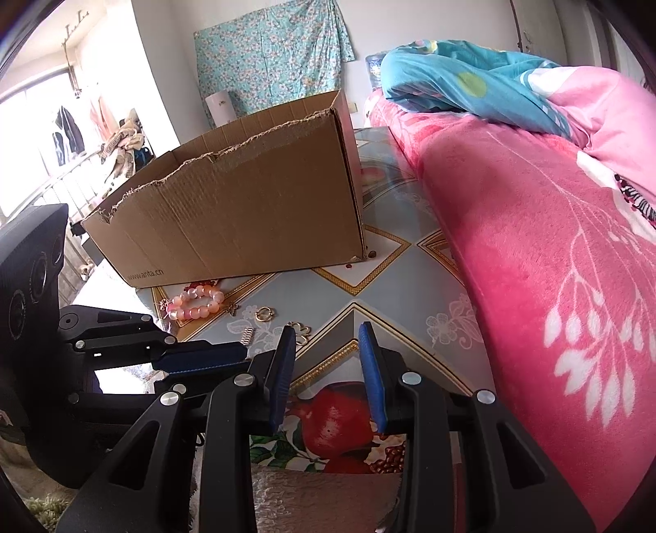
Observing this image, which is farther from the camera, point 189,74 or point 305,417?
point 189,74

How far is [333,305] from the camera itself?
0.169 meters

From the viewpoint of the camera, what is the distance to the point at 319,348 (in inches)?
5.80

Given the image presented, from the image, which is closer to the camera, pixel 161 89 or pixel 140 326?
pixel 140 326

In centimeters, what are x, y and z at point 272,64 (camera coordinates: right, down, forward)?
(-43.3, -168.3, 151.6)

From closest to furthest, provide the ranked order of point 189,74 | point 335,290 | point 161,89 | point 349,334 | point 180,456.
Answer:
point 180,456
point 349,334
point 335,290
point 161,89
point 189,74

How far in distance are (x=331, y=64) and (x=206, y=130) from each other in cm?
119.5

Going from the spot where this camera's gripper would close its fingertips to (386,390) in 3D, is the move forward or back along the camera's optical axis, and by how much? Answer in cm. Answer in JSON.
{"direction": "back", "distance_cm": 5.6}

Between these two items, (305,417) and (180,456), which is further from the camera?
(305,417)

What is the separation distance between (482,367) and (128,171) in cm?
232.2

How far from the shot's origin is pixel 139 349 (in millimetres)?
113

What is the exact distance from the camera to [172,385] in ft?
0.334

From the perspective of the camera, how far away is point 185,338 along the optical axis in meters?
0.178

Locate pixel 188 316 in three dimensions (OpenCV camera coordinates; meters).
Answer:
(-0.117, 0.039, 0.191)

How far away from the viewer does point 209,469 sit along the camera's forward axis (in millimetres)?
40

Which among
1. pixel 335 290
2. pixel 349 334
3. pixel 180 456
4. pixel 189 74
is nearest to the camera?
pixel 180 456

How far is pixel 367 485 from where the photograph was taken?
0.084m

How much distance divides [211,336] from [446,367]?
0.535 feet

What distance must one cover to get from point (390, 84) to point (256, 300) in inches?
17.00

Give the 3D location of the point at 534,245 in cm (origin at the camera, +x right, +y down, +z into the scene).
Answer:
(13.6, -1.6, 12.1)

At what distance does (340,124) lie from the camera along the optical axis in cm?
12.1

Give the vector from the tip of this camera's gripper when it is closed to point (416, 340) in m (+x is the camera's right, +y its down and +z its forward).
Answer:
(0.052, 0.003, 0.006)

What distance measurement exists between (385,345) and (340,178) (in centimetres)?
10.1

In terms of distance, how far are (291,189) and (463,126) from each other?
0.290 metres

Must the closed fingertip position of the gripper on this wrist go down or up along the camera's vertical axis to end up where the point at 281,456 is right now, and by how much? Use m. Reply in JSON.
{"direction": "down", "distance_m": 0.059}

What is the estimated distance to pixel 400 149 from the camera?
0.383 meters

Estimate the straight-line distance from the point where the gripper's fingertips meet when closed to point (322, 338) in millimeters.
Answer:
23
